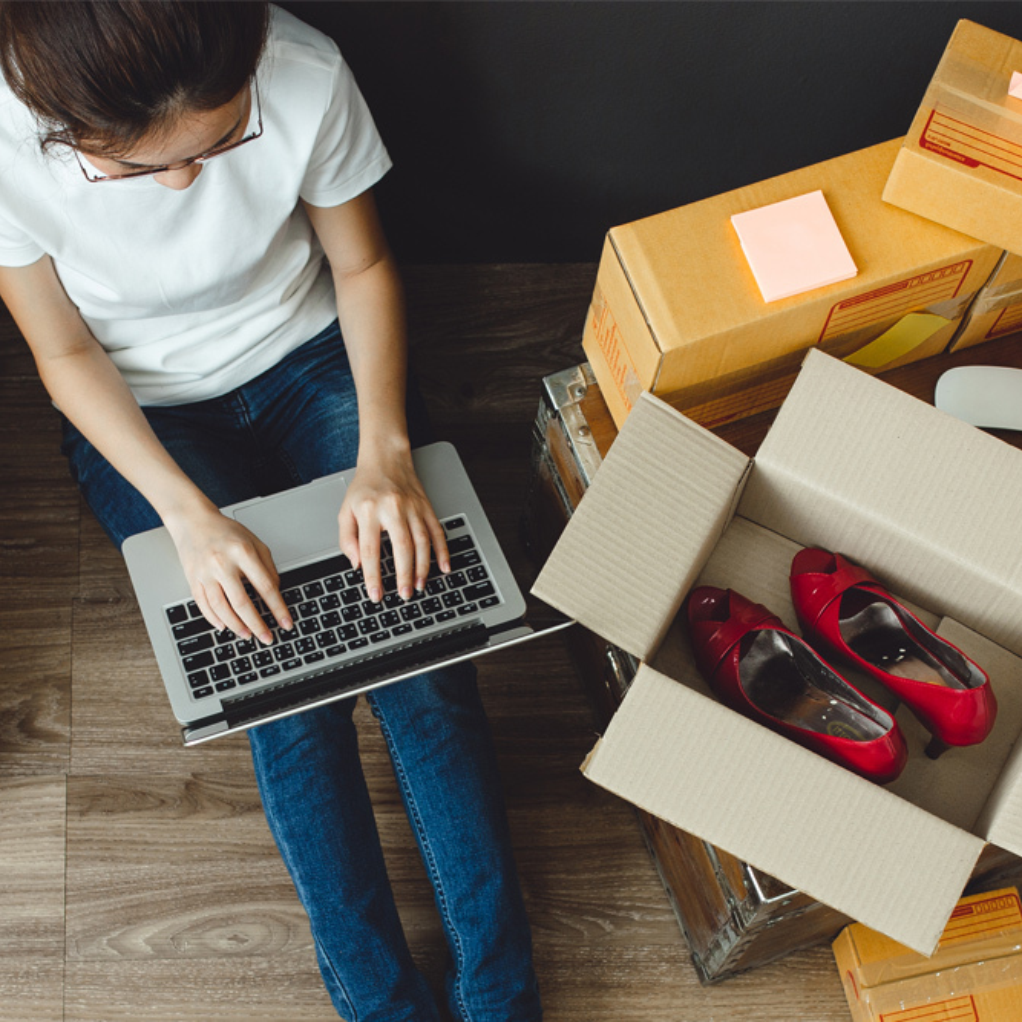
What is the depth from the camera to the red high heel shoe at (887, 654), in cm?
96.2
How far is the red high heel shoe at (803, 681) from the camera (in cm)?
96.3
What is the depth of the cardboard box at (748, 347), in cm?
96.4
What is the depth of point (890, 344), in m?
1.05
